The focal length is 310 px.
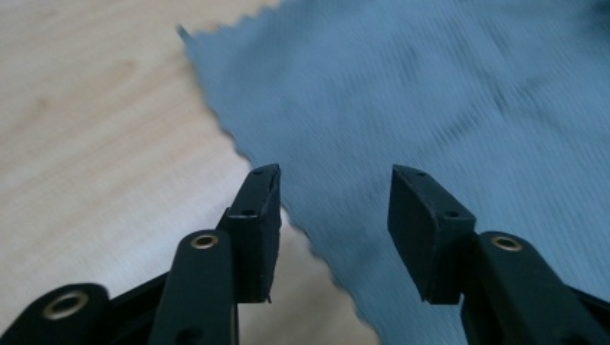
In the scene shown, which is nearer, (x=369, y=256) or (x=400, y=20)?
(x=369, y=256)

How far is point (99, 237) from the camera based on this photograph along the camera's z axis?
0.118 m

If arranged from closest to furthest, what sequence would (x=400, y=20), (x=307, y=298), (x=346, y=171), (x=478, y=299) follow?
(x=478, y=299) → (x=307, y=298) → (x=346, y=171) → (x=400, y=20)

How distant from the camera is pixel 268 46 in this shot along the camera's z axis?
0.543 ft

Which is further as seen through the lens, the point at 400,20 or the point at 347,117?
the point at 400,20

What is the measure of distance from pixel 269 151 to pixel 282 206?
0.026 m

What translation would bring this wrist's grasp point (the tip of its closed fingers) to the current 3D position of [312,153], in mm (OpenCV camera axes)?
(-6, -16, 23)

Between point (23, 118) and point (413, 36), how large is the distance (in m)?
0.198

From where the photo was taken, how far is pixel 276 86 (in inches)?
6.02

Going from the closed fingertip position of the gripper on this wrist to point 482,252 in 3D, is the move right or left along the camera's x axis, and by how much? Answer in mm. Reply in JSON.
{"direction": "right", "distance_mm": 27}

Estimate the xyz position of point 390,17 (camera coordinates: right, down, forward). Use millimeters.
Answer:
(49, -88, 177)

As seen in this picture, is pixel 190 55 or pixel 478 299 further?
pixel 190 55

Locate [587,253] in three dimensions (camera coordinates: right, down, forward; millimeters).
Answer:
(106, 30, 117)

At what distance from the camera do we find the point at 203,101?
0.148 metres

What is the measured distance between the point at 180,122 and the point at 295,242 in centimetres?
7.7

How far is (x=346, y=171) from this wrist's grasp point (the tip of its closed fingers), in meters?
0.022

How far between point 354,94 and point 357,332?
0.104 metres

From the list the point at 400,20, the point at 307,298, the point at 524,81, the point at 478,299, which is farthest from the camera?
the point at 400,20

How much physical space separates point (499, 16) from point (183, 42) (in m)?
0.179

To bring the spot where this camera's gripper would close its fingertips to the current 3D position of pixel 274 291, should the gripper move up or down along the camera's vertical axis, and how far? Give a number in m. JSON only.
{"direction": "down", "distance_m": 0.034}

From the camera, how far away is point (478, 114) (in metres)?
0.145

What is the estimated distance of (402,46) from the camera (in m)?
0.166

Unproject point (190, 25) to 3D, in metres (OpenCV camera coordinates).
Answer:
(-0.064, -0.082, 0.173)

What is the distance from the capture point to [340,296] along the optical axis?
109 millimetres

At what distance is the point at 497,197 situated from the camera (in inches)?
5.01

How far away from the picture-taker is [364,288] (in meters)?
0.111
